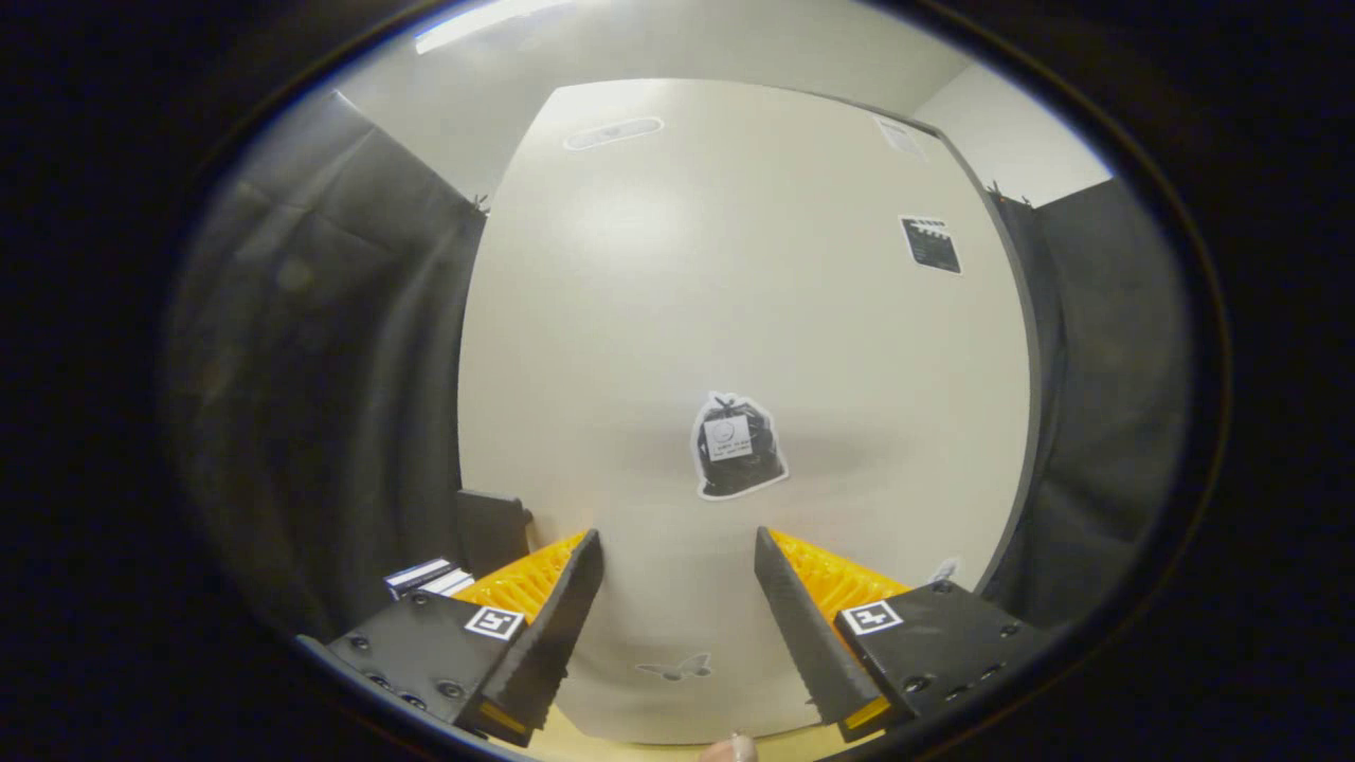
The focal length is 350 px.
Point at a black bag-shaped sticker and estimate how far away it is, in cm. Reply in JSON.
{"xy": [759, 469], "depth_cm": 14.4}
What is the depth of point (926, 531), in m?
0.133
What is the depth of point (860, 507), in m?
0.138
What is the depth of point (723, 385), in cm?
14.9
